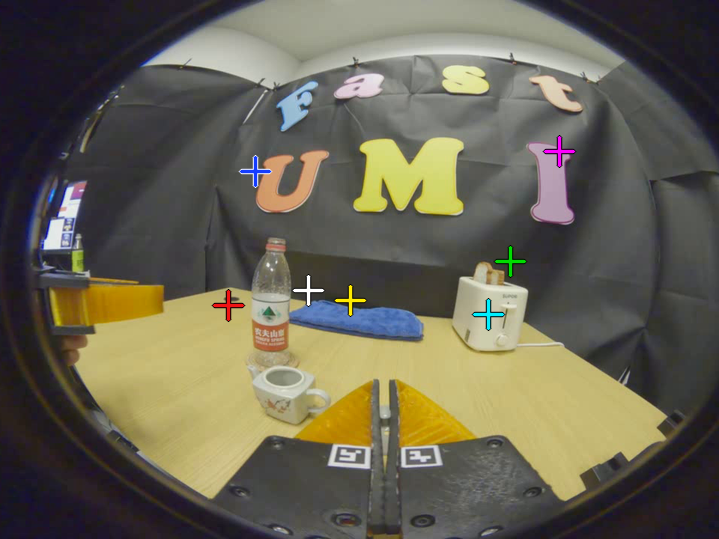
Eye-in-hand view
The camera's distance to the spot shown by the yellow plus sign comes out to 80cm.
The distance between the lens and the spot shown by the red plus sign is 69cm.
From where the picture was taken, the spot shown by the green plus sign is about 60cm away.
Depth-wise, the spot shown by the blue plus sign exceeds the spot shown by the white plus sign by 13cm.
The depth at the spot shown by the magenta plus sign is 46cm.
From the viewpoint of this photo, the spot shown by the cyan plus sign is 43cm away.
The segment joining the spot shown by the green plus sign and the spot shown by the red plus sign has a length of 89cm.
